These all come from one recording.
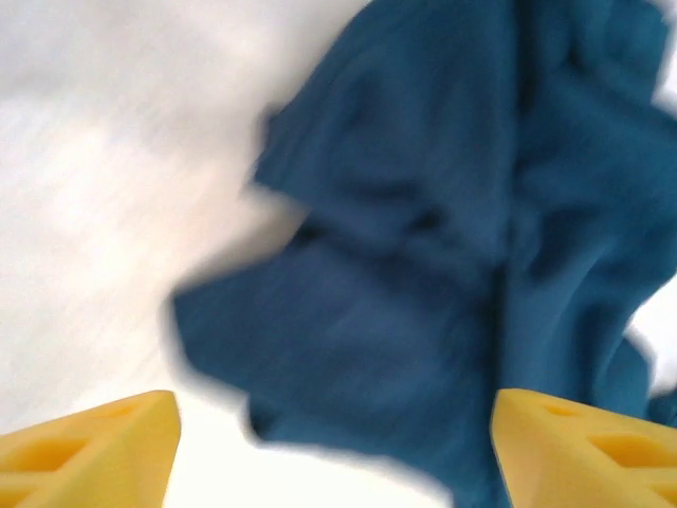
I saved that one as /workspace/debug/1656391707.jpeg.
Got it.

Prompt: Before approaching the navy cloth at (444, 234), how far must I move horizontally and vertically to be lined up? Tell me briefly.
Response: Approximately 1.8 inches to the right and 0.2 inches up.

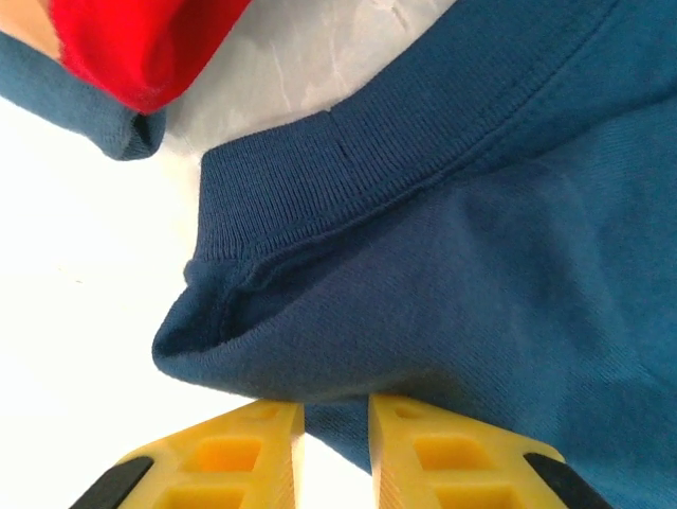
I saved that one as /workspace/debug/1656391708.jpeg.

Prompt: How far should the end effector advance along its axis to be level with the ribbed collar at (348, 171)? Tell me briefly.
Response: The ribbed collar at (348, 171) is 0.6 inches ahead.

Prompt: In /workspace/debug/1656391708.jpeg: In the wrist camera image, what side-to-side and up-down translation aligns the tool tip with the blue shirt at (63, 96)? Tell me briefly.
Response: Jog 1.8 inches to the left and 2.6 inches up.

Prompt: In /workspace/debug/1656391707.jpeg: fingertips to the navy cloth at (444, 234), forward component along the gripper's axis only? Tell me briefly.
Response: Something like 3.6 inches.

